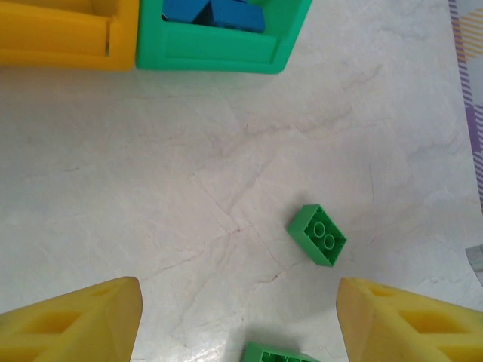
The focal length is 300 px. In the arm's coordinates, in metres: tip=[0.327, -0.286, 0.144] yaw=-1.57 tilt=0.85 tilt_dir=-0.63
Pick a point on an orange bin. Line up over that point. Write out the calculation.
Orange bin: at (91, 34)
Going straight down, the gripper lands at: (134, 266)
Error right in the image ≈ -0.042 m
Error up in the image ≈ 0.124 m
Image right, in the arm's axes = (cos(yaw), sin(yaw)) = (cos(-1.57), sin(-1.57)) = (0.001, -1.000)
Image up, in the arm's axes = (-sin(yaw), cos(yaw)) = (1.000, 0.001)
Move = error right · image right + error up · image up = -0.042 · (0.001, -1.000) + 0.124 · (1.000, 0.001) = (0.124, 0.042) m
Goal = tip + move = (0.327, -0.286) + (0.124, 0.042) = (0.451, -0.244) m
Length of the move = √(0.124² + 0.042²) = 0.131 m
Lined up before moving (within 0.02 m)? 0.131 ≥ 0.02, so no
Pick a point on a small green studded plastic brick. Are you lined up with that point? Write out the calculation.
Small green studded plastic brick: at (312, 229)
Going straight down, the gripper lands at: (134, 266)
Error right in the image ≈ 0.140 m
Error up in the image ≈ 0.025 m
Image right, in the arm's axes = (cos(yaw), sin(yaw)) = (cos(-1.57), sin(-1.57)) = (0.001, -1.000)
Image up, in the arm's axes = (-sin(yaw), cos(yaw)) = (1.000, 0.001)
Move = error right · image right + error up · image up = 0.140 · (0.001, -1.000) + 0.025 · (1.000, 0.001) = (0.025, -0.140) m
Goal = tip + move = (0.327, -0.286) + (0.025, -0.140) = (0.352, -0.426) m
Length of the move = √(0.025² + (-0.140)²) = 0.142 m
Lined up (within 0.02 m)? 0.142 ≥ 0.02, so no
